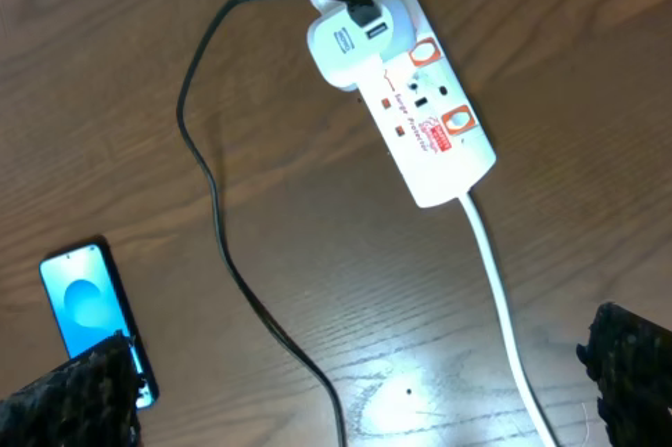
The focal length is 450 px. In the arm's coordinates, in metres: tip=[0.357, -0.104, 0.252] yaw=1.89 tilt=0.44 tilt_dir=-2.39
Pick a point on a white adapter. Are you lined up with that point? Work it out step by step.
White adapter: at (378, 53)
Where the gripper would land: (410, 229)
Offset right in the picture ≈ -0.019 m
Offset up in the picture ≈ 0.119 m
Picture right, in the arm's axes = (cos(yaw), sin(yaw)) = (cos(1.89), sin(1.89)) = (-0.314, 0.949)
Picture up, in the arm's axes = (-sin(yaw), cos(yaw)) = (-0.949, -0.314)
Move = offset right · picture right + offset up · picture up = -0.019 · (-0.314, 0.949) + 0.119 · (-0.949, -0.314) = (-0.107, -0.055) m
Target = tip + move = (0.357, -0.104) + (-0.107, -0.055) = (0.250, -0.159) m
Distance to move = √((-0.107)² + (-0.055)²) = 0.120 m
Lined up (within 0.02 m)? 0.120 ≥ 0.02, so no
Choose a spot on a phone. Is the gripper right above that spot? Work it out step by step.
Phone: at (79, 274)
Where the gripper would land: (410, 229)
Offset right in the picture ≈ -0.297 m
Offset up in the picture ≈ -0.048 m
Picture right, in the arm's axes = (cos(yaw), sin(yaw)) = (cos(1.89), sin(1.89)) = (-0.314, 0.949)
Picture up, in the arm's axes = (-sin(yaw), cos(yaw)) = (-0.949, -0.314)
Move = offset right · picture right + offset up · picture up = -0.297 · (-0.314, 0.949) + (-0.048) · (-0.949, -0.314) = (0.139, -0.267) m
Target = tip + move = (0.357, -0.104) + (0.139, -0.267) = (0.496, -0.371) m
Distance to move = √(0.139² + (-0.267)²) = 0.301 m
Lined up (within 0.02 m)? 0.301 ≥ 0.02, so no
